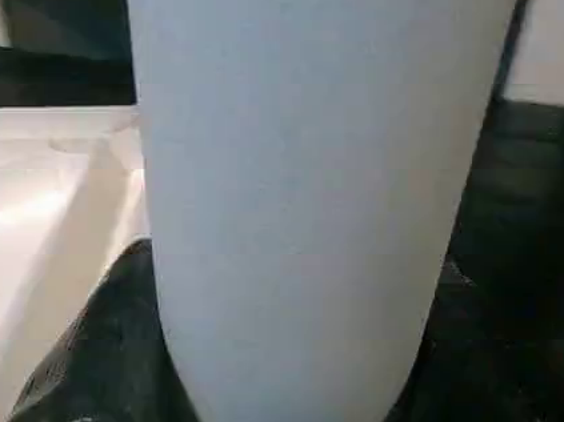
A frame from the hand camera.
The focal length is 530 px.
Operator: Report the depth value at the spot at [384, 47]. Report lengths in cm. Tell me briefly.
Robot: Maybe 4.6 cm.
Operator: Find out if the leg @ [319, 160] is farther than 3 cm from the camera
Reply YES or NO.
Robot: YES
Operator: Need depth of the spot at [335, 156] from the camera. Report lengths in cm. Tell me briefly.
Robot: 5.0 cm.
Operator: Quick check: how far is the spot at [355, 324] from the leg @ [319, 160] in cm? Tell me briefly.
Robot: approx 2.1 cm
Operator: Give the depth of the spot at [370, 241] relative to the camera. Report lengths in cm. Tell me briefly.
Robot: Somewhere near 5.6 cm.
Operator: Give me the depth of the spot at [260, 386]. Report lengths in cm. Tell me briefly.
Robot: Close to 6.4 cm.
